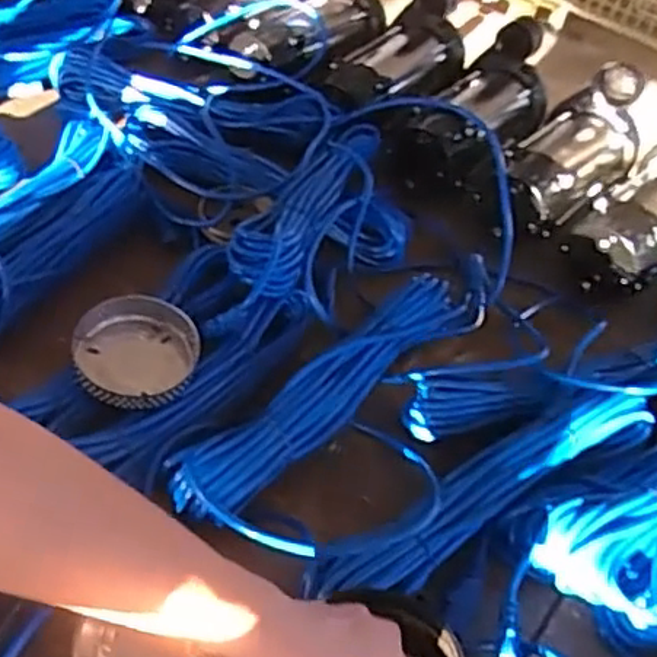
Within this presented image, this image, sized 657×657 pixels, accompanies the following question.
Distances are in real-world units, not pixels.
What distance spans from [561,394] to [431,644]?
304mm

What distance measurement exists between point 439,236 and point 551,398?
0.954ft

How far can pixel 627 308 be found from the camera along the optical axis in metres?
0.979

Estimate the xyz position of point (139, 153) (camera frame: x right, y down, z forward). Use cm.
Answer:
(-21.8, -20.1, 90.6)

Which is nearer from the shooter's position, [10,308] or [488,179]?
[10,308]

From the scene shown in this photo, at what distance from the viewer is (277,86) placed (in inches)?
40.83

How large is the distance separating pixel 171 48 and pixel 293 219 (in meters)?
0.417

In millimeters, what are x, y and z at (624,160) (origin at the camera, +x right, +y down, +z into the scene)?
(373, -217, 1083)

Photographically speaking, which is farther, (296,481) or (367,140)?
(367,140)

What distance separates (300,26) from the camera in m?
1.097

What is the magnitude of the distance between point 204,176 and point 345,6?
426 mm

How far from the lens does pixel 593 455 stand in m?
0.737

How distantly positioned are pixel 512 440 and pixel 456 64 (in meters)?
0.672

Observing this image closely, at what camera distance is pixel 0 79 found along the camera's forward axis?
0.985 m

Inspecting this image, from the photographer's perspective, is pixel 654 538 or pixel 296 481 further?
pixel 296 481

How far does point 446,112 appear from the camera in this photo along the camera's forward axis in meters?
1.014

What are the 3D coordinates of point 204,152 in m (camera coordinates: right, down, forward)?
(-0.149, -0.211, 0.949)

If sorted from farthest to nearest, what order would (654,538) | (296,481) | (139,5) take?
(139,5)
(296,481)
(654,538)

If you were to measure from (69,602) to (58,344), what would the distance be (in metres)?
0.426

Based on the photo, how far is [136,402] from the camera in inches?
26.13

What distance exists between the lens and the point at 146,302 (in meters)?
0.723

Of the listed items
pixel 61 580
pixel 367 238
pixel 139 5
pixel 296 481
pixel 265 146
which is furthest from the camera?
pixel 139 5

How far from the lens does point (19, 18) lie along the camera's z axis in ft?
3.540
